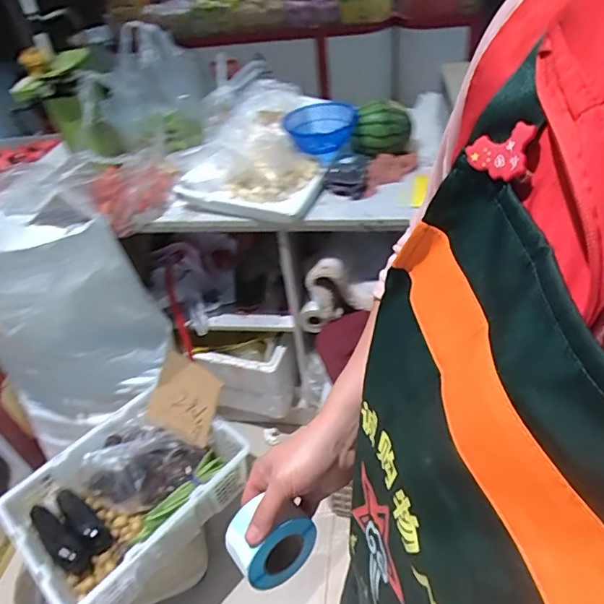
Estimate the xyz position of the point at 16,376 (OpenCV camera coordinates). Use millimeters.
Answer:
(-731, 189, 1247)

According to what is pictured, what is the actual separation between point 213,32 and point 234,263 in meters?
1.20

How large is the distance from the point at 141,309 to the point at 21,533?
528mm

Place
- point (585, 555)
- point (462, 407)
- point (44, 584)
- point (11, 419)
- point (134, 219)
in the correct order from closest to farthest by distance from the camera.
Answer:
1. point (585, 555)
2. point (462, 407)
3. point (44, 584)
4. point (134, 219)
5. point (11, 419)

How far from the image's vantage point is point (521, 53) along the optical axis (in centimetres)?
23.7

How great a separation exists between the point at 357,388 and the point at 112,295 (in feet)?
2.78

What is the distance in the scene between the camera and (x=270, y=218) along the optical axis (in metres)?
1.03

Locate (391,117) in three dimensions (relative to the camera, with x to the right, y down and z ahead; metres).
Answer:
(0.200, -0.411, 1.085)

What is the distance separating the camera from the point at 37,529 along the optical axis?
106.8cm

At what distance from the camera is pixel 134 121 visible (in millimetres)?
1220

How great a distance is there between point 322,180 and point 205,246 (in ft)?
1.54

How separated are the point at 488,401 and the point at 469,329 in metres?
0.04

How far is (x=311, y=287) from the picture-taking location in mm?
1122

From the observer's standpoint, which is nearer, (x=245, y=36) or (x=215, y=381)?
(x=215, y=381)

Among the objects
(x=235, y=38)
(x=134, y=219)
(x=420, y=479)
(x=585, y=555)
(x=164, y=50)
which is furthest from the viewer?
(x=235, y=38)

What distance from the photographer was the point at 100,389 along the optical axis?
4.183 ft

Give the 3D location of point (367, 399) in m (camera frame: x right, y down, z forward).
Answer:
(0.045, 0.066, 0.332)

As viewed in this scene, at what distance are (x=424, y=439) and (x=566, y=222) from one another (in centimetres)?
12.5

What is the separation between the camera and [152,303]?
1.22m

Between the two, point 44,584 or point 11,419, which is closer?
point 44,584

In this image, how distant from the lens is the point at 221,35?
2087 mm

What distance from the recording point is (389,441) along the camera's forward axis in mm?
289

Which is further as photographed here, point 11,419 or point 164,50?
point 11,419
